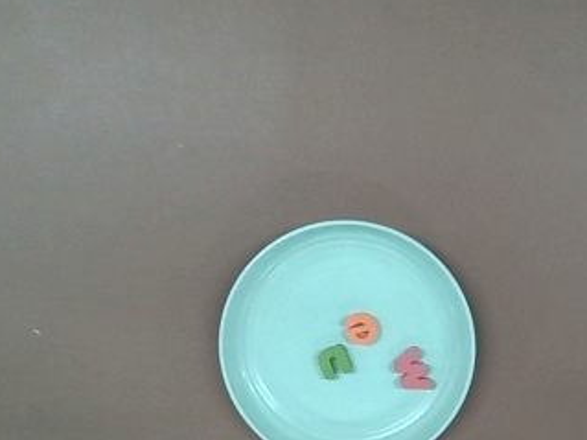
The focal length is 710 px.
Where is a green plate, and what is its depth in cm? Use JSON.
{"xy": [280, 297], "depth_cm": 56.5}
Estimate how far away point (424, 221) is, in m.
0.56
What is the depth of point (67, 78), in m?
0.56
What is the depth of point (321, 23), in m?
0.54
